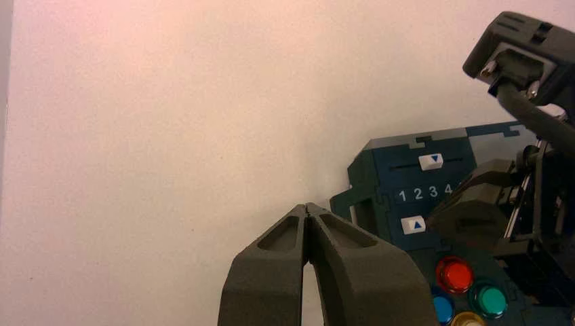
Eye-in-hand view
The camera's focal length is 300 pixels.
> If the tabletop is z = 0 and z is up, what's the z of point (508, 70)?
23.8 centimeters
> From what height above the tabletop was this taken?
36.2 centimeters
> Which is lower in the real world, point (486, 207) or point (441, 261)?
Point (441, 261)
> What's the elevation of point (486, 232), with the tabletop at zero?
14.5 centimeters
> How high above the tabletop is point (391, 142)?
8.6 centimeters
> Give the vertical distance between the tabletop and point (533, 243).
21.4 centimeters
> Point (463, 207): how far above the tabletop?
15.4 centimeters
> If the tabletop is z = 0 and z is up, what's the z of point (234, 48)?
0.0 centimeters
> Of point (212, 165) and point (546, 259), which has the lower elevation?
Point (212, 165)
